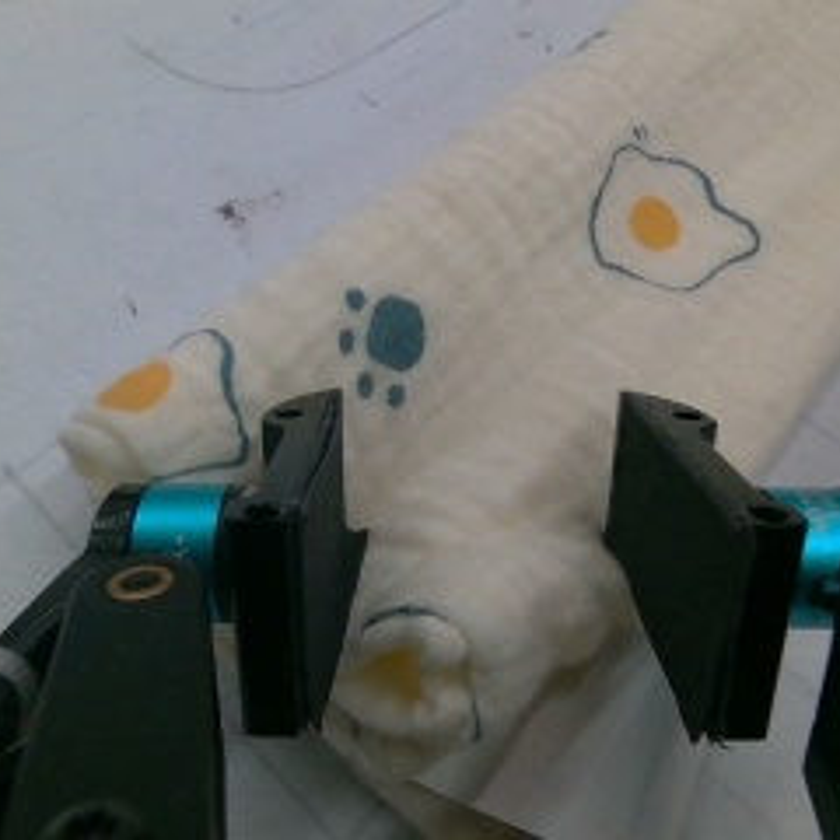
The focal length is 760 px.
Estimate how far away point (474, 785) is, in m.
0.08
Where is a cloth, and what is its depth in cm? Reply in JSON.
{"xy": [649, 236], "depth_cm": 12.9}
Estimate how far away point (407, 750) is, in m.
0.08
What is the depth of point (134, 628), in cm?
6.1
